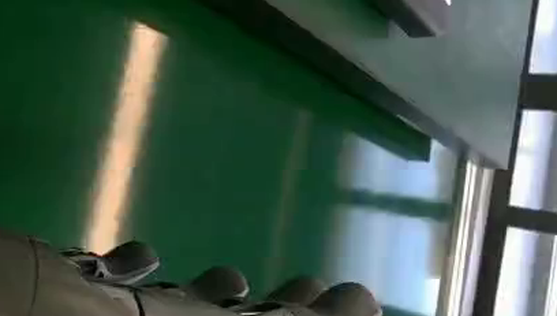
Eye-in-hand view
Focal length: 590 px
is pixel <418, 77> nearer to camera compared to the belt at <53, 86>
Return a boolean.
false
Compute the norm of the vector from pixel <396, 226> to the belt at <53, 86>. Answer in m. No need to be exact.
Around 0.47 meters.
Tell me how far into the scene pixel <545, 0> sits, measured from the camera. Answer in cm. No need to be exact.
Roughly 277 centimeters.
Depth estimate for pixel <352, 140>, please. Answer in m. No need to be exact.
Its depth is about 0.57 meters.
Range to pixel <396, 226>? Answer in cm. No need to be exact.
Roughly 68 centimeters.
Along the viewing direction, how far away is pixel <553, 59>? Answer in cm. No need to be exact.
Around 271 centimeters.
